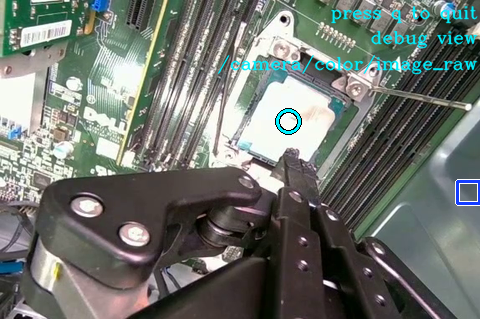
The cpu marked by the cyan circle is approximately 1.7 inches in width.
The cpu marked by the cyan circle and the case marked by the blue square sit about 4.1 inches from each other.
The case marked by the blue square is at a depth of 6.8 inches.
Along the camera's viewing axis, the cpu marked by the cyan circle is 7.5 inches out.
